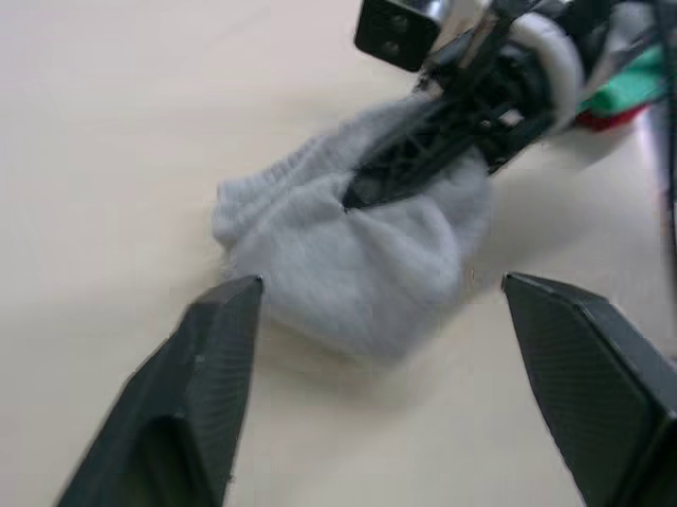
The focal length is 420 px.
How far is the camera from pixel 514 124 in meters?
0.188

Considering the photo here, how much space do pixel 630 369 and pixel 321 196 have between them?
0.428ft

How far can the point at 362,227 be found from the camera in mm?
167

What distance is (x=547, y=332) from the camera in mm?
81

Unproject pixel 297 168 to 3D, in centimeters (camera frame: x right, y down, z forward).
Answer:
(-1.9, -4.0, 19.7)

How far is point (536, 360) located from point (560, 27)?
6.77 inches

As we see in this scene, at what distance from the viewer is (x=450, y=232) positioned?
0.552ft

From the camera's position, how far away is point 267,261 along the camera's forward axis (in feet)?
0.556

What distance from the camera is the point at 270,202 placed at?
0.191 m

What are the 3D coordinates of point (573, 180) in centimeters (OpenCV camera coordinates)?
(17.5, -5.4, 30.6)

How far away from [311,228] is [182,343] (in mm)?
110

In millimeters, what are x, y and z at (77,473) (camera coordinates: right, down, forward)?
(-34, 29, 54)

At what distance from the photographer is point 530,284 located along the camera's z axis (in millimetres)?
88

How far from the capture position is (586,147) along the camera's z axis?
342mm

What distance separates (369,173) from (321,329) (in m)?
0.069

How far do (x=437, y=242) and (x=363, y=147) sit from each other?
0.059 metres

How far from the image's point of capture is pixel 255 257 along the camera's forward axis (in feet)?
0.562

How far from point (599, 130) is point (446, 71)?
0.252m
